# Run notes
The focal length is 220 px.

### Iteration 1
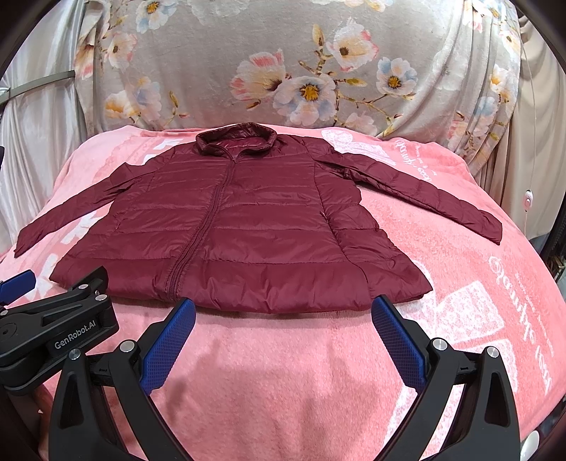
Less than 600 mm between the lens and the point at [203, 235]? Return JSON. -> {"estimate": true}
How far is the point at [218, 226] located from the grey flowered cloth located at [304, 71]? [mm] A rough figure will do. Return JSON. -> {"estimate_mm": 594}
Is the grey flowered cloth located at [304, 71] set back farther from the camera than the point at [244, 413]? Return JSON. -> {"estimate": true}
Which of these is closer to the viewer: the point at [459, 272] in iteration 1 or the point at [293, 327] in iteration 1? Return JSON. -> {"estimate": "point at [293, 327] in iteration 1"}
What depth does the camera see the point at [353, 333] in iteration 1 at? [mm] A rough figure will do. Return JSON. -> {"estimate_mm": 190}

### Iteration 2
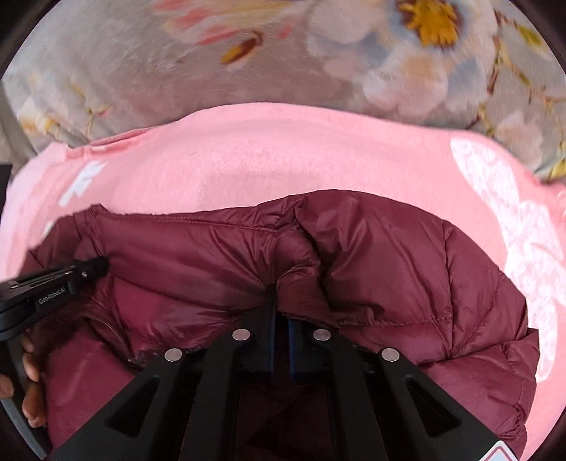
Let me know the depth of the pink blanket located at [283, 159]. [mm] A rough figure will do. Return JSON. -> {"estimate_mm": 167}
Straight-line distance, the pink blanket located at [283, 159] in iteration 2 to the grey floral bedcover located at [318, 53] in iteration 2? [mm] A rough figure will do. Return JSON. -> {"estimate_mm": 127}

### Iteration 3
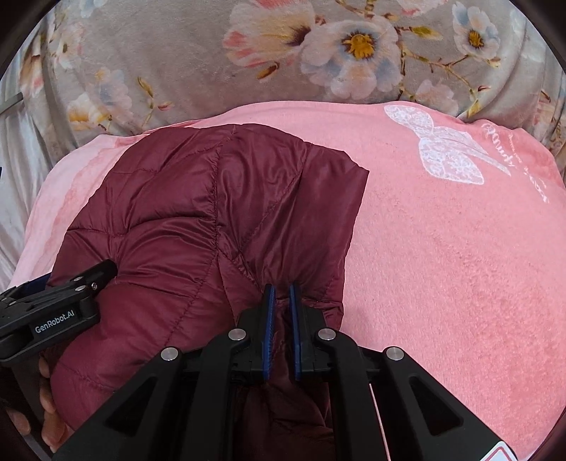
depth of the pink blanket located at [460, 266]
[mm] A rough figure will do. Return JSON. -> {"estimate_mm": 139}
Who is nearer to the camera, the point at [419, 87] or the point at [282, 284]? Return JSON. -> {"estimate": "point at [282, 284]"}
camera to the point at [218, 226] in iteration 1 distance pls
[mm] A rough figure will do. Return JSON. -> {"estimate_mm": 286}
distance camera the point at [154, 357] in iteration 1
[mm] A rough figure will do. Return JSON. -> {"estimate_mm": 63}
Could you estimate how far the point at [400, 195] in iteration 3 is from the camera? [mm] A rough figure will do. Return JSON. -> {"estimate_mm": 205}
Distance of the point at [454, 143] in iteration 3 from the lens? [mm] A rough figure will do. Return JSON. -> {"estimate_mm": 273}
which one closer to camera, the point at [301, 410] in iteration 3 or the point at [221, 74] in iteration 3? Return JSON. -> {"estimate": "point at [301, 410] in iteration 3"}
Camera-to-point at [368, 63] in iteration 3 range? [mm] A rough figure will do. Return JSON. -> {"estimate_mm": 318}
